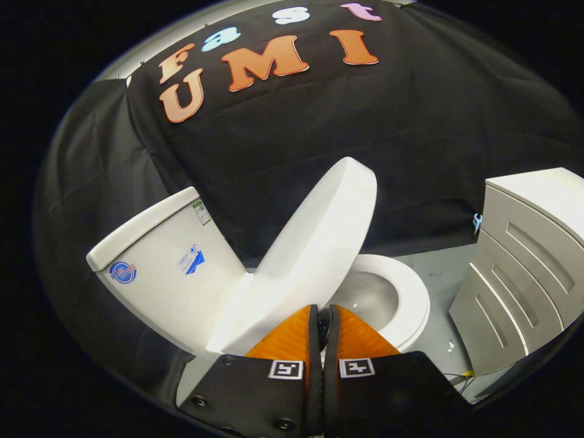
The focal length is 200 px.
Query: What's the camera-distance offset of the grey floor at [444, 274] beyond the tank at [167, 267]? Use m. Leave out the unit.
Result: 0.435
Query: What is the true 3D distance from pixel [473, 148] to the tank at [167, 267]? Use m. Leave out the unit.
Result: 1.477
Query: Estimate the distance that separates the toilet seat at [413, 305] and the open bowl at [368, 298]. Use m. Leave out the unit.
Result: 0.169
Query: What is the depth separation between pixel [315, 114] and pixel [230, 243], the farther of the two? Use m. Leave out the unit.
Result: 0.644
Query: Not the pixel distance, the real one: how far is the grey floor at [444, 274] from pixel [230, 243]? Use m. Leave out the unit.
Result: 1.514
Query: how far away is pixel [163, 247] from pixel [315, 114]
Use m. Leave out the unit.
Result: 0.922
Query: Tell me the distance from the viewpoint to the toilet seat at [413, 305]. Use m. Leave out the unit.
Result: 0.302
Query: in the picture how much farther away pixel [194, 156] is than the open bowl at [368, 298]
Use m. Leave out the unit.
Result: 0.655
